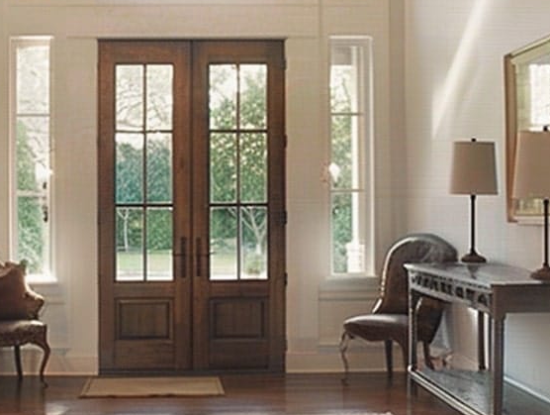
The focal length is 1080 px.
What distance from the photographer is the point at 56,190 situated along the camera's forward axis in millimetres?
8188

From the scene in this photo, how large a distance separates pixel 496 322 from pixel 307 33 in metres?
3.71

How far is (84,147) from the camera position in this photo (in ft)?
26.9

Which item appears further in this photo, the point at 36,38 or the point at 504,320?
the point at 36,38

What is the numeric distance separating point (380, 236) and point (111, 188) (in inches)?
82.8

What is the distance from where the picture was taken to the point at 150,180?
8.31 meters

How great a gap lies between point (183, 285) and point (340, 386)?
150 centimetres

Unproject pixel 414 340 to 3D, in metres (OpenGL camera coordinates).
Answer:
(0.90, -0.85, -7.15)

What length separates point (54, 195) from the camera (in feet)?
26.8

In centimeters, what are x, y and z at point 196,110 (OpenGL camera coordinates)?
(-61, 75, -832)

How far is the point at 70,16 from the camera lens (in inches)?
322

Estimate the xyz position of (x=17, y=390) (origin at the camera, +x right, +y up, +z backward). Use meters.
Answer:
(-1.75, -1.24, -7.29)

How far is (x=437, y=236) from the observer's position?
25.5 ft

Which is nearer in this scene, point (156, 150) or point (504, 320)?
point (504, 320)

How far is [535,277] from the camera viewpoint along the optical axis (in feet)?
17.5

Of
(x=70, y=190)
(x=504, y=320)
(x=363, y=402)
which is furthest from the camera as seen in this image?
(x=70, y=190)

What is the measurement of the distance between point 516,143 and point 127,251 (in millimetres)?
3395

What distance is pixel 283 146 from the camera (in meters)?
8.40

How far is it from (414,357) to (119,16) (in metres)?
3.38

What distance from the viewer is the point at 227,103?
8372 millimetres

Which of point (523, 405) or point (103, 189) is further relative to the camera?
point (103, 189)

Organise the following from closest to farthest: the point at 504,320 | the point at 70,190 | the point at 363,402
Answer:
the point at 504,320, the point at 363,402, the point at 70,190

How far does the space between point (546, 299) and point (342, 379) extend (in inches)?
113
